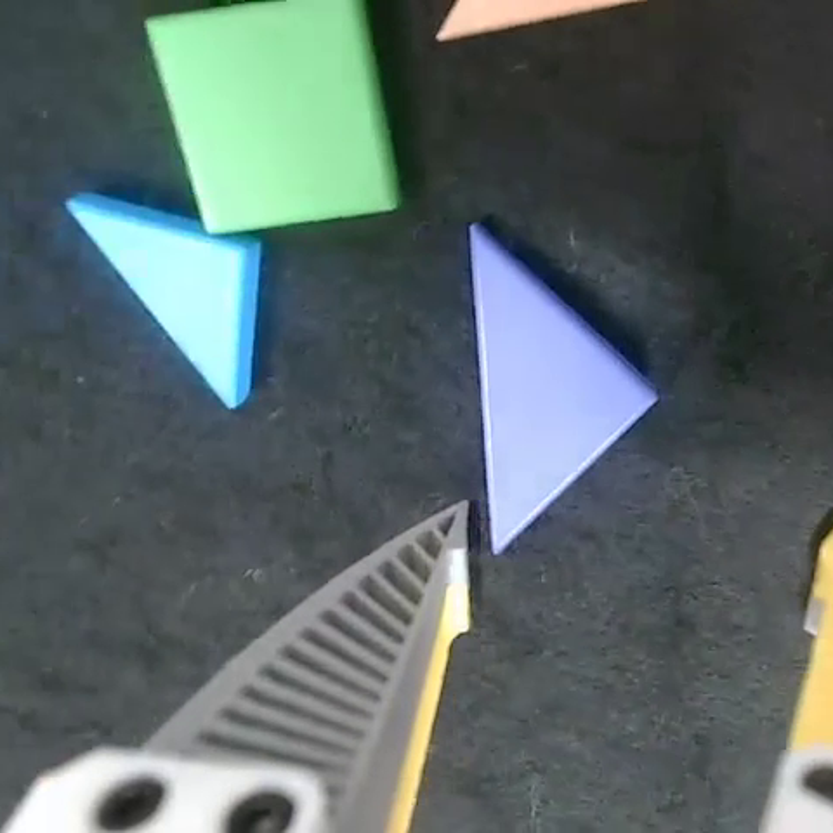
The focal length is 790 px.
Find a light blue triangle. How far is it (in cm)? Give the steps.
Position in the image: (181, 295)
Edge pixels: (147, 308), (235, 237)
Size in the image = √((235 - 147)² + (308 - 237)²) = 113 px
Real size ≈ 2.3 cm
Distance from the camera = focal length × real size / size in the image = 790 × 2.3 / 113 = 16.1 cm
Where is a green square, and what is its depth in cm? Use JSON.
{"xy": [276, 113], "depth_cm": 14.0}
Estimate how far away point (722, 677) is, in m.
0.200
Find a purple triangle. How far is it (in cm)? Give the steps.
Position in the image: (545, 382)
Edge pixels: (479, 389), (646, 377)
Size in the image = √((646 - 479)² + (389 - 377)²) = 167 px
Real size ≈ 3.4 cm
Distance from the camera = focal length × real size / size in the image = 790 × 3.4 / 167 = 16.1 cm
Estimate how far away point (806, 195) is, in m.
0.151
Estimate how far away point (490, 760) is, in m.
0.216
